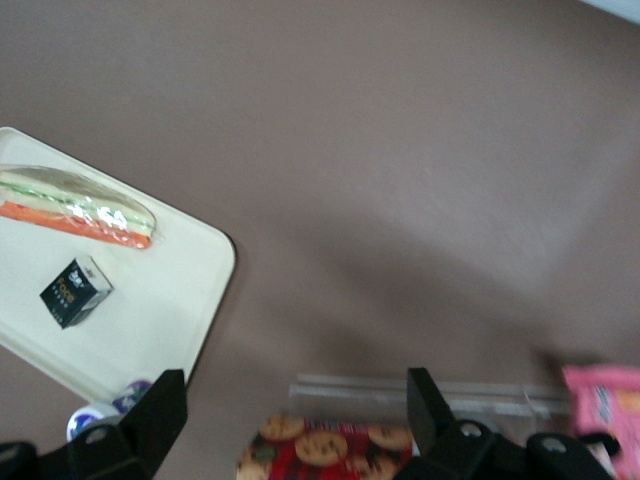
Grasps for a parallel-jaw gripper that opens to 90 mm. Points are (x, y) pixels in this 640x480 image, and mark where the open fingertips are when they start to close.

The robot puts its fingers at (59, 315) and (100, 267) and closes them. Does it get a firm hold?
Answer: Yes

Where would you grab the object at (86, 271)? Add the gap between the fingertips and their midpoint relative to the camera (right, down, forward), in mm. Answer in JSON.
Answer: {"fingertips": [[56, 272], [97, 319]], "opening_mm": 83, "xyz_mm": [-312, 69, 480]}

